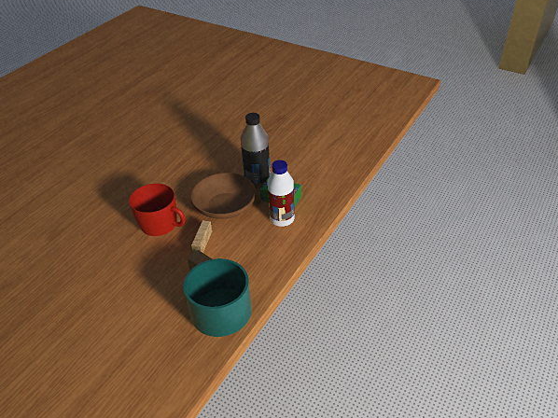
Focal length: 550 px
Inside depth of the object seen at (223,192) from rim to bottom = 3.2 cm
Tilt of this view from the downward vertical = 48°
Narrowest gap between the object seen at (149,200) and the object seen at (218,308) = 16.4 cm
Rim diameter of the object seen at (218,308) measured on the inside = 10.3 cm
